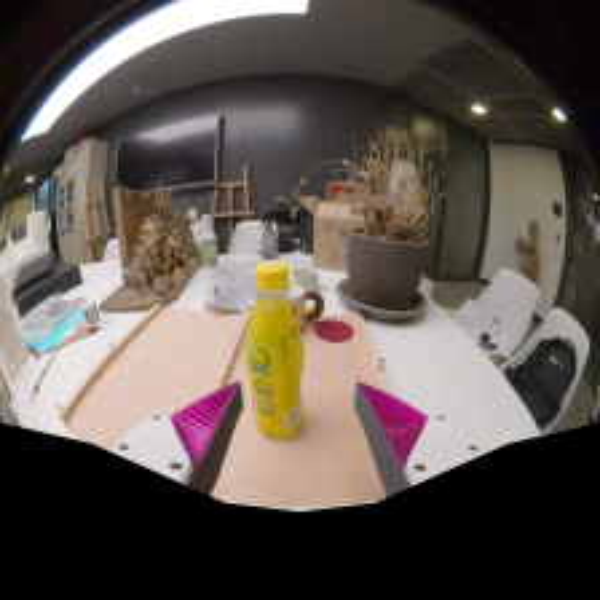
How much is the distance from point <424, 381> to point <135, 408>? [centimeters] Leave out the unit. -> 51.5
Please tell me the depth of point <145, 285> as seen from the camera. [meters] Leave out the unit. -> 0.617
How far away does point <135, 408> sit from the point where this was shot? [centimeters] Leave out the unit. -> 28.0
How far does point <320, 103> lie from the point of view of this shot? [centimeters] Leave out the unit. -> 199.3
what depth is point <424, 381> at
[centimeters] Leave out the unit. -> 37.5
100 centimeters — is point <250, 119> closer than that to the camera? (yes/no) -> No
